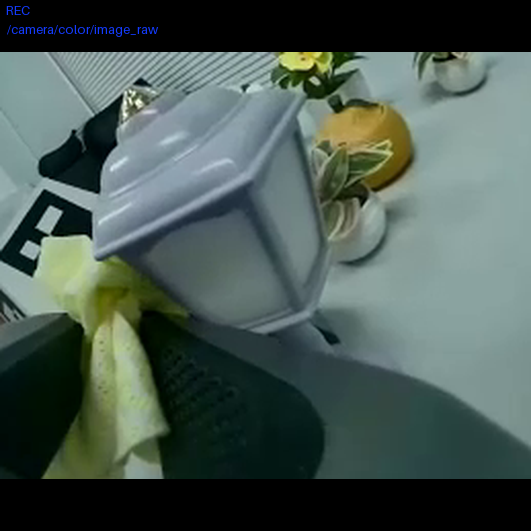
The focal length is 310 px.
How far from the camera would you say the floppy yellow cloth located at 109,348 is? Roughly 9.9 cm.
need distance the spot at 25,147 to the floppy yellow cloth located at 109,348 Roughly 253.7 cm.
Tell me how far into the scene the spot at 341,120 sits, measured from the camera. Roughly 29.8 cm.
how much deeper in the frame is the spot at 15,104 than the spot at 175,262 Roughly 131.3 cm.
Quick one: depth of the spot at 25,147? Roughly 174.4 cm.
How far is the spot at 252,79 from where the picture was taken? Roughly 84.7 cm.
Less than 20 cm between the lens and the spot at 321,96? No.
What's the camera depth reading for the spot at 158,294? Roughly 10.7 cm.
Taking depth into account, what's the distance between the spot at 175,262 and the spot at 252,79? Roughly 93.5 cm.
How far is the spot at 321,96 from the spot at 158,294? Roughly 35.8 cm.
